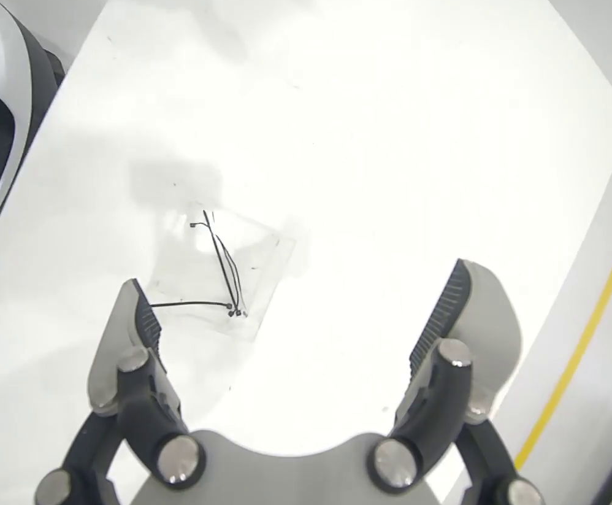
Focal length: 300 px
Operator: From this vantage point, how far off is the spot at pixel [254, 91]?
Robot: 24.9cm, roughly.
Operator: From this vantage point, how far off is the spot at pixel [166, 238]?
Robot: 24.1cm, roughly.
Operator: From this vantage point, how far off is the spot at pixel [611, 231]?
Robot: 152.9cm, roughly.
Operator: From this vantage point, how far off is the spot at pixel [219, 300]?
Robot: 26.4cm, roughly.
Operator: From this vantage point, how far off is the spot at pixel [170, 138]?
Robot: 23.2cm, roughly.
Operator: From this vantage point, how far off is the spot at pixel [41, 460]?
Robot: 22.6cm, roughly.
